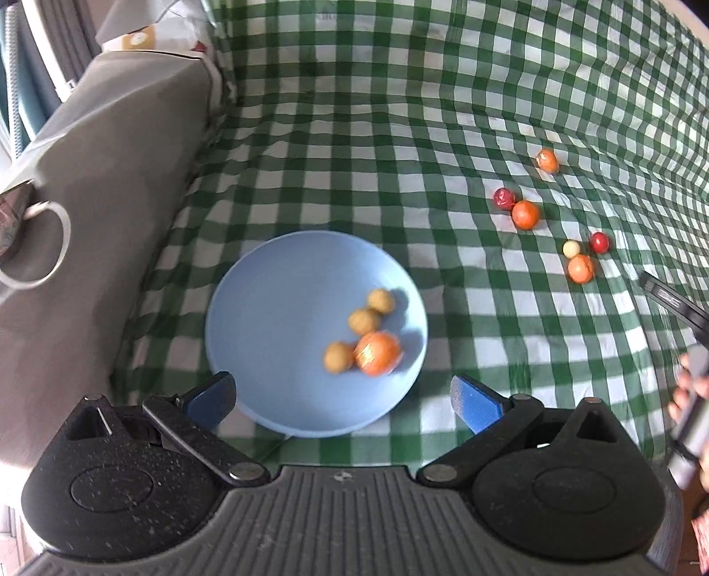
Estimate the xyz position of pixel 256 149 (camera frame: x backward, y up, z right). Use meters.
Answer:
(-0.418, 0.203, -0.123)

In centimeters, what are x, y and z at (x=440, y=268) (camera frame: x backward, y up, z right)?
(-34.6, 2.9, 10.4)

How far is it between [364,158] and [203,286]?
0.266 meters

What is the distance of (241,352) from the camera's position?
0.278 meters

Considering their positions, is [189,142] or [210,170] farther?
[210,170]

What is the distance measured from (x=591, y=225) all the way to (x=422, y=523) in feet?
1.714

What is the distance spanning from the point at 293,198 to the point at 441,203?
183 millimetres

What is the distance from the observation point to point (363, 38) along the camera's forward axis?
41.2cm

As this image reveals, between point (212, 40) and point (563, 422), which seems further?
point (212, 40)

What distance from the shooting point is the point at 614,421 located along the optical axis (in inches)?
2.66

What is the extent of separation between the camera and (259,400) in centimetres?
25.7

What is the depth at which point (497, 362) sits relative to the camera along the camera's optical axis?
295 millimetres

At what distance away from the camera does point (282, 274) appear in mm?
319

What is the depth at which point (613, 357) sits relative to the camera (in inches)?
11.73

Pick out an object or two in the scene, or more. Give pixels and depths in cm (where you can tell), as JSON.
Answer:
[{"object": "light blue plate", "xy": [284, 288], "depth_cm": 31.5}, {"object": "phone", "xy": [11, 217]}, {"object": "grey covered armrest", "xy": [102, 186], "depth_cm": 22.7}]

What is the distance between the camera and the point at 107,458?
5.2cm

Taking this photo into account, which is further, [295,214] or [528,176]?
[528,176]

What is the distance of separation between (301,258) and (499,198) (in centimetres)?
26.7
